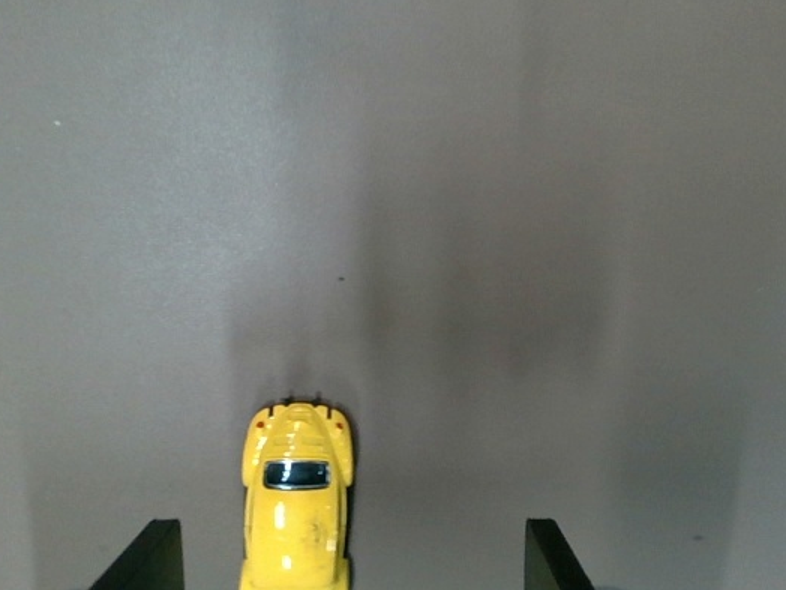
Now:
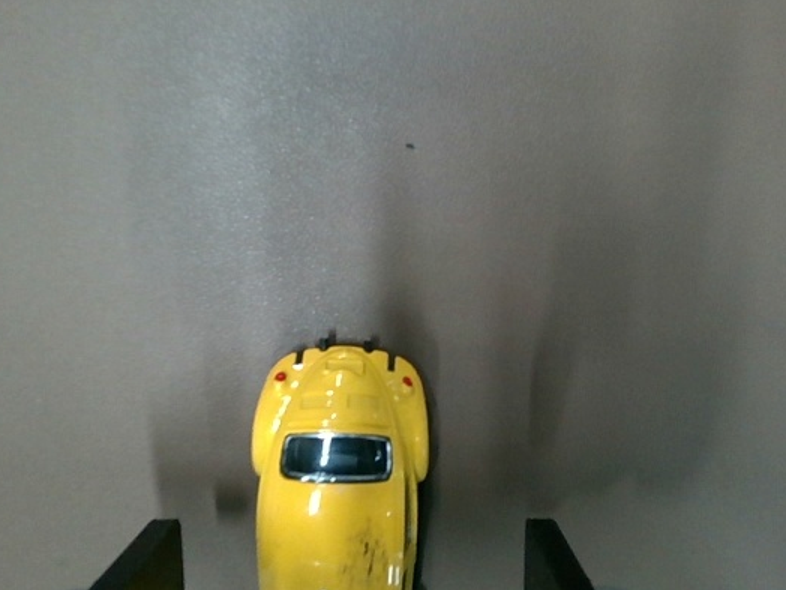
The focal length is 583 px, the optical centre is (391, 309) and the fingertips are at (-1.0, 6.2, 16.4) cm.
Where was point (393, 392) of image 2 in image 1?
[330, 432]
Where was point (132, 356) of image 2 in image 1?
[155, 408]
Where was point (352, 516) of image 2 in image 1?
[305, 509]
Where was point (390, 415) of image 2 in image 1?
[328, 447]
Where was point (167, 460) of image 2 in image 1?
[177, 476]
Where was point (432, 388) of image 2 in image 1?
[356, 426]
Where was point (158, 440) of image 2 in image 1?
[172, 463]
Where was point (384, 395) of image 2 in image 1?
[325, 435]
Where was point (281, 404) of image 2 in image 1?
[260, 442]
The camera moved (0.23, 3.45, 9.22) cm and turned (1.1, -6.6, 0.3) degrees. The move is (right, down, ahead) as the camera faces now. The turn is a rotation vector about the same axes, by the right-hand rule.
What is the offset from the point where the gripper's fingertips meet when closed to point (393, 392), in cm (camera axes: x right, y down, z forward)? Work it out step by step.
Match in image 1: (330, 432)
Lens distortion: small
With the camera's turn undone = (330, 432) rotated by (-1.1, 6.6, -0.3) degrees = (398, 443)
Disparity in y = 443 - 392 = 51 px
Pixels from centre = 443 - 309 = 134 px
Depth = (focal length * move down - pixels from centre * move ahead) / disparity = (583 * 3.45 - 134 * 9.22) / 51 = (2011.35 - 1235.48) / 51 = 775.87 / 51 = 15.2 cm
Right of the camera = (x - centre x) * depth / focal length = (393 - 391) * 15.2 / 583 = 0.1 cm
Down from the camera = (y - centre y) * depth / focal length = (392 - 309) * 15.2 / 583 = 2.2 cm
Offset = (right, down, depth) - fingertips = (0.1, 2.2, 15.2) - (-1.0, 6.2, 16.4) = (1.1, -4.0, -1.2) cm
Between the fingers? no
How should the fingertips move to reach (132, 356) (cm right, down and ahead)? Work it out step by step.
Match in image 1: (155, 408)
Lens distortion: small
With the camera's turn undone = (155, 408) rotated by (-1.1, 6.6, -0.3) degrees = (230, 417)
Disparity in x = 230 - 132 = 98 px
Pixels from centre = 230 - 391 = -161 px
Depth = (focal length * move right - pixels from centre * move ahead) / disparity = (583 * 0.23 - (-161) * 9.22) / 98 = (134.09 - (-1484.42)) / 98 = 1618.51 / 98 = 16.5 cm
Right of the camera = (x - centre x) * depth / focal length = (132 - 391) * 16.5 / 583 = -7.3 cm
Down from the camera = (y - centre y) * depth / focal length = (356 - 309) * 16.5 / 583 = 1.3 cm
Offset = (right, down, depth) - fingertips = (-7.3, 1.3, 16.5) - (-1.0, 6.2, 16.4) = (-6.3, -4.9, 0.1) cm
Between the fingers? no
